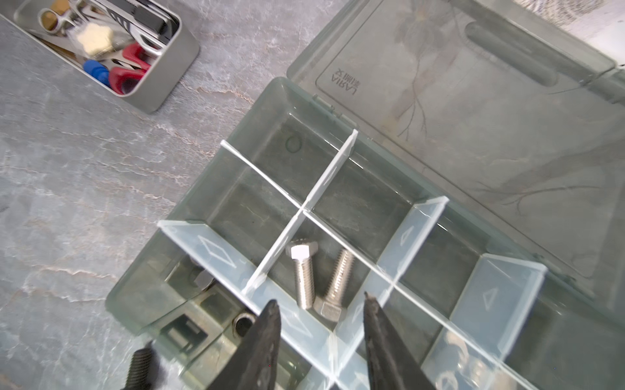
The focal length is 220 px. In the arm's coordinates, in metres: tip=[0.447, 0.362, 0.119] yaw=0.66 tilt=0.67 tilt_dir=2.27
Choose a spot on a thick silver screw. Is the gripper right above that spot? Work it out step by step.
Thick silver screw: at (328, 305)
Where the gripper would land: (322, 277)
Error right in the image ~ 0.006 m
Error up in the image ~ -0.016 m
Image right, in the arm's axes = (cos(yaw), sin(yaw)) = (cos(0.66), sin(0.66)) = (0.790, 0.613)
Image up, in the arm's axes = (-sin(yaw), cos(yaw)) = (-0.613, 0.790)
Move = error right * image right + error up * image up = 0.006 * (0.790, 0.613) + (-0.016) * (-0.613, 0.790) = (0.015, -0.009) m
New position = tip + move = (0.447, 0.362) + (0.015, -0.009) = (0.462, 0.353) m
Distance to move = sqrt(0.015**2 + (-0.009)**2) = 0.017 m
Lined up (within 0.02 m)? 0.017 < 0.02, so yes
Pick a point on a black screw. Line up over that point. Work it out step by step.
Black screw: at (142, 356)
Where the gripper would land: (322, 277)
Error right in the image ~ -0.146 m
Error up in the image ~ -0.058 m
Image right, in the arm's axes = (cos(yaw), sin(yaw)) = (cos(0.66), sin(0.66)) = (0.790, 0.613)
Image up, in the arm's axes = (-sin(yaw), cos(yaw)) = (-0.613, 0.790)
Move = error right * image right + error up * image up = -0.146 * (0.790, 0.613) + (-0.058) * (-0.613, 0.790) = (-0.080, -0.135) m
New position = tip + move = (0.447, 0.362) + (-0.080, -0.135) = (0.367, 0.227) m
Distance to move = sqrt((-0.080)**2 + (-0.135)**2) = 0.157 m
Lined up before moving (within 0.02 m)? 0.157 >= 0.02, so no
